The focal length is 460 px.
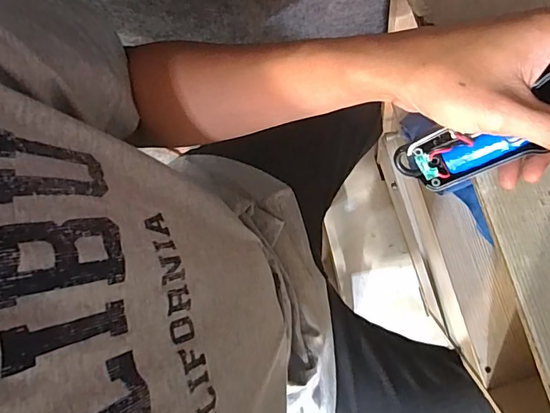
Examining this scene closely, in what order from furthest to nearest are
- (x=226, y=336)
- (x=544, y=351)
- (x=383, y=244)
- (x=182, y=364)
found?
(x=383, y=244), (x=226, y=336), (x=182, y=364), (x=544, y=351)

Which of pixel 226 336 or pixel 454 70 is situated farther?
pixel 226 336

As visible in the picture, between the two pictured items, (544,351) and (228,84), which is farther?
(228,84)

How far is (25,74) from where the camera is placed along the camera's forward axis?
0.288 meters

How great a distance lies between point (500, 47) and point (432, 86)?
0.041m

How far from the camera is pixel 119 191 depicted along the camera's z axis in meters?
0.324

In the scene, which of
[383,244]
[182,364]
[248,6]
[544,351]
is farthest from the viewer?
[383,244]

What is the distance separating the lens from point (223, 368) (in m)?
0.358

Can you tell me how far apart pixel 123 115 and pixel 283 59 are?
5.92 inches

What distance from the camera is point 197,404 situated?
1.055 feet

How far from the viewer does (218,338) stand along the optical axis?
0.365 m

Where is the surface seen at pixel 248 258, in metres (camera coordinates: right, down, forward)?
(-0.023, 0.047, 0.461)

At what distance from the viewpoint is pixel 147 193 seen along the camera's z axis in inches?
13.84

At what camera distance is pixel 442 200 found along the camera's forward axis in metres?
0.539

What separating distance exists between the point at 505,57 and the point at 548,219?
0.377 ft

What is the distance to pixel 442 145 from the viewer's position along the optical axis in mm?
267

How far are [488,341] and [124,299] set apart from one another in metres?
0.422

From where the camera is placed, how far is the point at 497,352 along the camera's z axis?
524 mm

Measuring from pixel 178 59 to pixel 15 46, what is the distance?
10.5cm

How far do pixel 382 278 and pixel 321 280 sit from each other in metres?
0.596

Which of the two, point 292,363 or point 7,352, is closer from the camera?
point 7,352

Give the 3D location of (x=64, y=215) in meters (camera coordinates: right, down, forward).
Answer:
(-0.111, 0.003, 0.273)

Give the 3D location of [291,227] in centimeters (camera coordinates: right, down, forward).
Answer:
(2.4, 2.4, 59.8)
